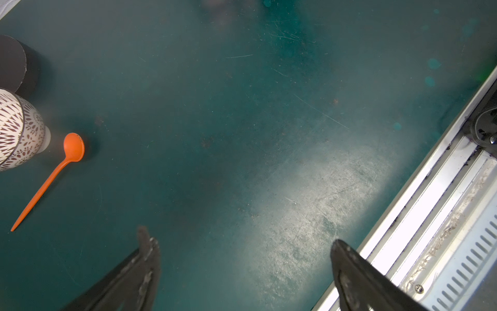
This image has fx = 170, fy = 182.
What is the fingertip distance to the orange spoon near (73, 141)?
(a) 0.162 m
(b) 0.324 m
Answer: (b)
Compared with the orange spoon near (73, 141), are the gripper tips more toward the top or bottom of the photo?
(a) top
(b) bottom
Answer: (b)
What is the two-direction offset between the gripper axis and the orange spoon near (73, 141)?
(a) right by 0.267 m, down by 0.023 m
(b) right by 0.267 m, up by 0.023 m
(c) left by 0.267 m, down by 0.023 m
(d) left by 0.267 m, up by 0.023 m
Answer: (c)
